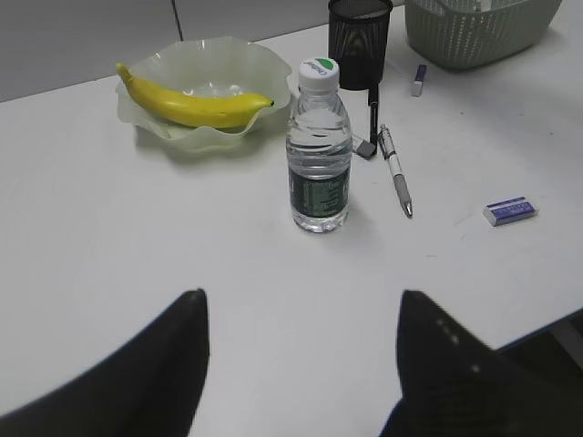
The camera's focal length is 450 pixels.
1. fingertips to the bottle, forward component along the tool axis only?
approx. 0.262 m
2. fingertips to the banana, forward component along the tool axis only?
approx. 0.437 m
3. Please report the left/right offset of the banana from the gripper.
0.091 m left
